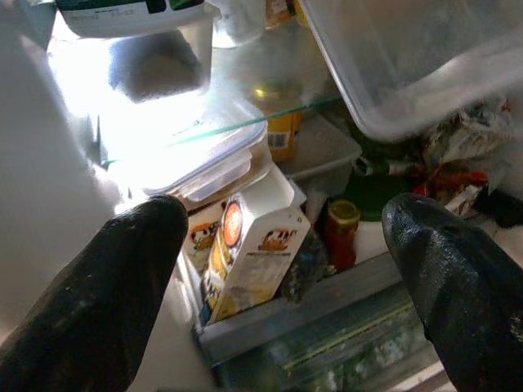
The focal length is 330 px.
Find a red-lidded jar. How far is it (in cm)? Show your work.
Position in the image: (341, 220)
Edge pixels: (324, 234), (354, 237)
Span in the image = √((354 - 324)² + (237 - 234)²) = 30 px
Real span ≈ 3.6 cm
Depth = focal length · real span / span in the image = 330 · 3.6 / 30 = 39.6 cm
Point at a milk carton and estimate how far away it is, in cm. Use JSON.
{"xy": [262, 230], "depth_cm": 31.9}
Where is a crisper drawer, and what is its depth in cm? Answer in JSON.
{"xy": [224, 339], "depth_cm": 38.7}
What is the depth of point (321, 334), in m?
0.471
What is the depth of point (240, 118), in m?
0.285
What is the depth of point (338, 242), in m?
0.398
